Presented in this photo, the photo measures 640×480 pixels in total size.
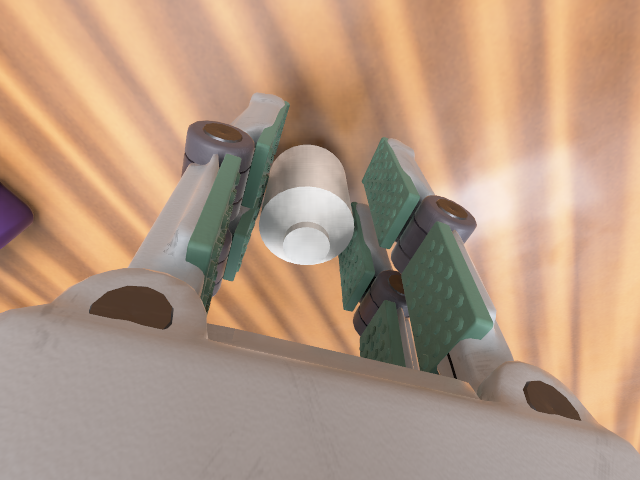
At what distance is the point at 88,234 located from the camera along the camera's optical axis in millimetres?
190

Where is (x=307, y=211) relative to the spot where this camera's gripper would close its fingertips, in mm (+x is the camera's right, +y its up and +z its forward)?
(-2, -6, -8)

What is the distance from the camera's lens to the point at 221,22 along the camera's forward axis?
131 mm

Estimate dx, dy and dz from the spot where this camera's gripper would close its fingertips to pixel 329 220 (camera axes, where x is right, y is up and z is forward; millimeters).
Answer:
(5, -9, -6)

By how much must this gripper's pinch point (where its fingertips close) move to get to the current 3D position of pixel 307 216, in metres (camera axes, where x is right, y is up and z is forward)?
(-0.002, -0.007, -0.008)

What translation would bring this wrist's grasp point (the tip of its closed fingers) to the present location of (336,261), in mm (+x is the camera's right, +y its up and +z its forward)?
(12, -28, 72)

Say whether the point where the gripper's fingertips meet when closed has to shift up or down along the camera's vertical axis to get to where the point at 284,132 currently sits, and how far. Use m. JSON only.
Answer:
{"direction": "up", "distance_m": 0.033}

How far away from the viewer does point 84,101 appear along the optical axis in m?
0.149

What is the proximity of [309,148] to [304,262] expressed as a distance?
52 millimetres

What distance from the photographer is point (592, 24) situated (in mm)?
131

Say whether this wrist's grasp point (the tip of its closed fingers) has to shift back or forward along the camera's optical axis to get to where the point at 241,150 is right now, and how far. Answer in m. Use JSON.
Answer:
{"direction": "back", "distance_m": 0.049}

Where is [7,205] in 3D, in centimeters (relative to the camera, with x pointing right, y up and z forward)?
(-15.2, 1.7, 16.8)

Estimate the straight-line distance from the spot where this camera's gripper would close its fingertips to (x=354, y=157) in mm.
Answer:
46

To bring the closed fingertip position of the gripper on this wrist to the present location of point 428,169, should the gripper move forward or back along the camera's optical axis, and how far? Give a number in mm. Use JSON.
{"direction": "forward", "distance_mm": 38}

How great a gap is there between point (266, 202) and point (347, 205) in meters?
0.030

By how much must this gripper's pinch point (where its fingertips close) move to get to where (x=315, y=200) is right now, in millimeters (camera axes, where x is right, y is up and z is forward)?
(0, -2, -7)

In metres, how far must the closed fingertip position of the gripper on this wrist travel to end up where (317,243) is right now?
0.018

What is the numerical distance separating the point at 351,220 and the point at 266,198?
0.108 ft

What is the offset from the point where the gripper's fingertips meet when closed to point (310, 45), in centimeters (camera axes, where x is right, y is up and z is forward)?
(-0.2, 6.1, 0.7)

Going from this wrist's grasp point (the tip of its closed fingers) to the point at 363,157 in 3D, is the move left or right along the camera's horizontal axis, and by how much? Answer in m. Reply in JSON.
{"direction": "right", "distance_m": 0.023}
